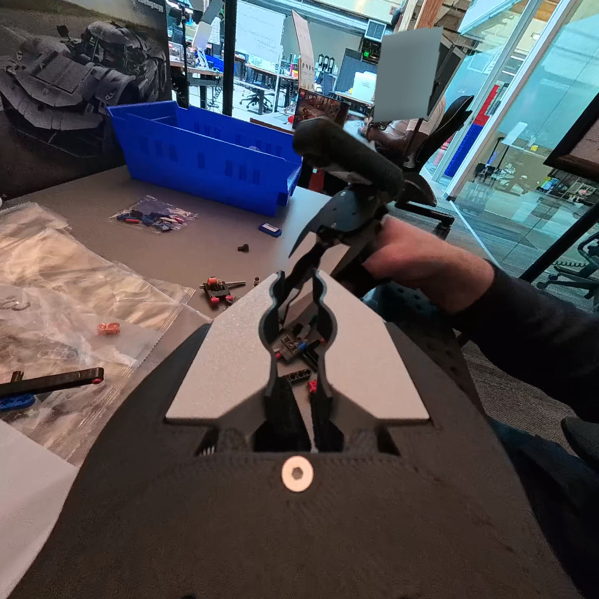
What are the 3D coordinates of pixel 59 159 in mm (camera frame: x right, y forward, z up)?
(-356, 373, 208)

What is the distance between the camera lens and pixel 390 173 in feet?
0.78

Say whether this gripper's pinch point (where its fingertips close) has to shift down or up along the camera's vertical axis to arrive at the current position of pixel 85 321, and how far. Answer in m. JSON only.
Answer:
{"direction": "down", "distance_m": 0.034}

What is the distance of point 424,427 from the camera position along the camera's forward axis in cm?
6.1

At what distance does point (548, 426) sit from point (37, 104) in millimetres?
1900

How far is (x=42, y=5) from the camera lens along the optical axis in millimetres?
301

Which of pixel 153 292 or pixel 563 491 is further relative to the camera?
pixel 563 491

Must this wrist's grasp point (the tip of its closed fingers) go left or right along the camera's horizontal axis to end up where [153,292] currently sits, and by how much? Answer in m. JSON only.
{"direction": "left", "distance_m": 0.150}

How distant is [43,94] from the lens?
0.33 m

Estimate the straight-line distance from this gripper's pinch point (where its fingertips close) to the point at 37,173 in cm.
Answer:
44.9

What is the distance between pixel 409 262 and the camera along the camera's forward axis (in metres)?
0.25

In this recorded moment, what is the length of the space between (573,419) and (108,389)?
2.052ft

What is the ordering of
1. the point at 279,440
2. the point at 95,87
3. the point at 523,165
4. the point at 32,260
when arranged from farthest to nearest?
the point at 523,165 → the point at 95,87 → the point at 32,260 → the point at 279,440

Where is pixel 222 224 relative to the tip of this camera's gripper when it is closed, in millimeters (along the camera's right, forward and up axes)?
(-124, 252, 105)

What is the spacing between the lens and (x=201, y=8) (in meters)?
4.48

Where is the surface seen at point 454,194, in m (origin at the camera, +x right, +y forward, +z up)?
(2.280, 3.693, 1.542)

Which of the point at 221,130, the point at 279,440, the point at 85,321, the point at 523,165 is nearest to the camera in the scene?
the point at 279,440

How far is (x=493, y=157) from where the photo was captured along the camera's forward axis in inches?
132.55

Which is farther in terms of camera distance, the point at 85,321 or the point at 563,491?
the point at 563,491

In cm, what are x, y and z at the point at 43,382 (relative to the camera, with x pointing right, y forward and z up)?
(-15.9, 15.6, -5.1)

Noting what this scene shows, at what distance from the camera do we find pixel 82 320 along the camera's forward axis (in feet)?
0.70

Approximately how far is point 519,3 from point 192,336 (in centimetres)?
661.9

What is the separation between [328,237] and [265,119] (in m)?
1.63

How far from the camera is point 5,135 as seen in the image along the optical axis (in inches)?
12.13

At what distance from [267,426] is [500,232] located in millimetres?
3979

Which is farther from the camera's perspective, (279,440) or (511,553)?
(279,440)

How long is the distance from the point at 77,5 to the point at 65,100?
11.6 centimetres
